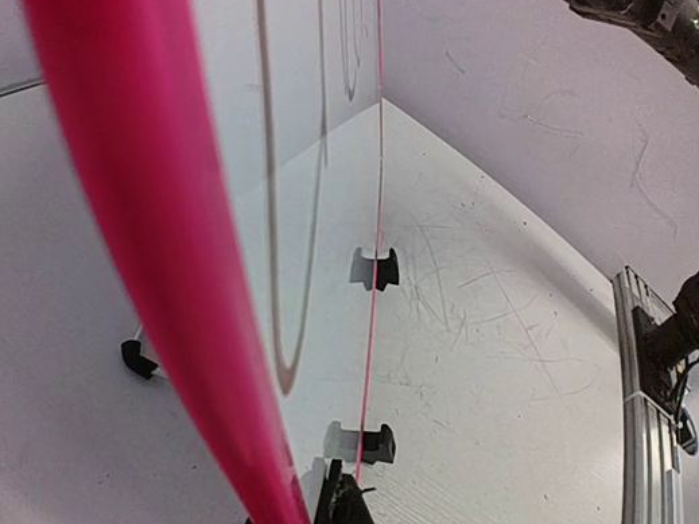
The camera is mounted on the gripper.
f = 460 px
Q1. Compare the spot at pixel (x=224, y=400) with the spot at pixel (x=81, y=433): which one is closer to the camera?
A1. The spot at pixel (x=224, y=400)

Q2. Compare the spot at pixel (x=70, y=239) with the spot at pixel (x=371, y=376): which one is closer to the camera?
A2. The spot at pixel (x=70, y=239)

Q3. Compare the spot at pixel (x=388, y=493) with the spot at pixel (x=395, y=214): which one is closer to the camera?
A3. The spot at pixel (x=388, y=493)

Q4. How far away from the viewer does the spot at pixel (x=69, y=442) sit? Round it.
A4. Around 19 centimetres

